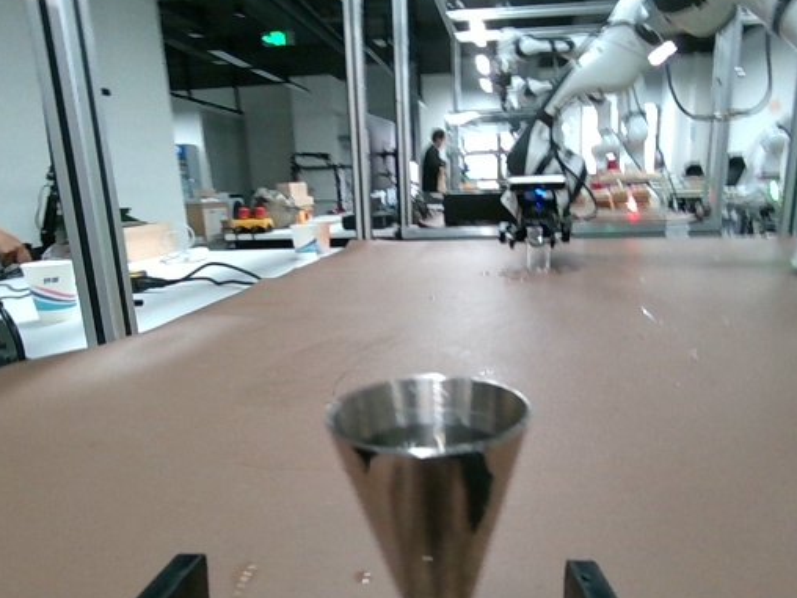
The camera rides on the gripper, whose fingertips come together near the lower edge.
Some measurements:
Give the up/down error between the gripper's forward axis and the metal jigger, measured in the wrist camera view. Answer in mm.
Up 17 mm.
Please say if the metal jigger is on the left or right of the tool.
Right.
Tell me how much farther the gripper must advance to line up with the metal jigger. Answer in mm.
18 mm.
